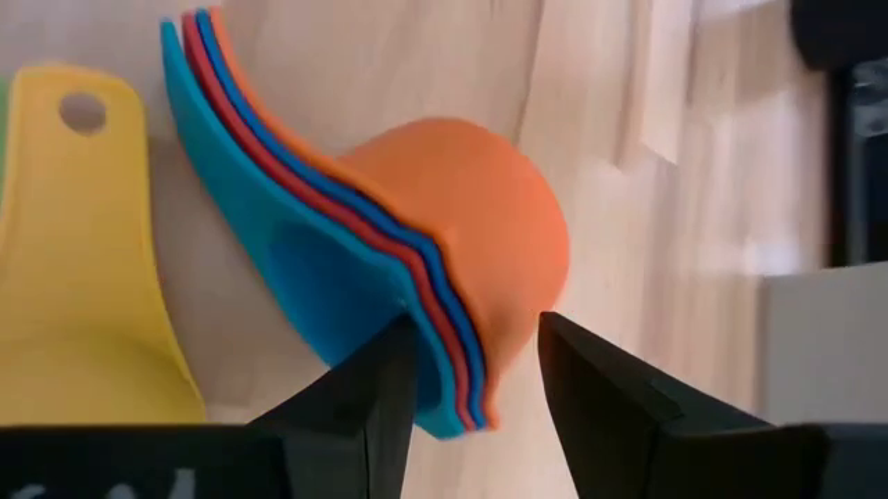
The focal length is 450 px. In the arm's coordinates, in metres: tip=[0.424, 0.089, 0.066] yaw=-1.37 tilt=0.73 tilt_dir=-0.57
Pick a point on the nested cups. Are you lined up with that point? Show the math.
Nested cups: pixel (415, 277)
Going straight down, the gripper lands at: (482, 328)
Error right in the picture ~ -0.019 m
Error up in the picture ~ 0.012 m
Picture right, in the arm's axes = (cos(yaw), sin(yaw)) = (cos(-1.37), sin(-1.37)) = (0.199, -0.980)
Picture up, in the arm's axes = (-sin(yaw), cos(yaw)) = (0.980, 0.199)
Move = error right * picture right + error up * picture up = -0.019 * (0.199, -0.980) + 0.012 * (0.980, 0.199) = (0.008, 0.021) m
Goal = tip + move = (0.424, 0.089) + (0.008, 0.021) = (0.432, 0.110) m
Distance to move = sqrt(0.008**2 + 0.021**2) = 0.022 m
Lined up (within 0.02 m)? 0.022 >= 0.02, so no
